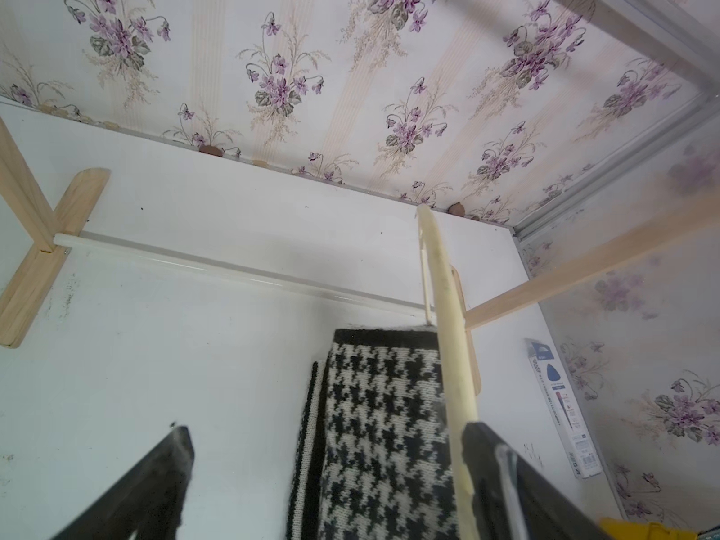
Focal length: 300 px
<question>How much higher or lower than the tool line is the black-and-white houndstooth scarf, as seen by the wrist camera in cm?</question>
<answer>down: 16.9 centimetres</answer>
<question>What's the lateral misalignment of the black-and-white houndstooth scarf relative to the jaws in cm?</question>
<answer>right: 3.5 centimetres</answer>
<question>Determine the axial distance between the fingertips and the black-and-white houndstooth scarf. Use cm.</question>
<answer>roughly 8.4 centimetres</answer>
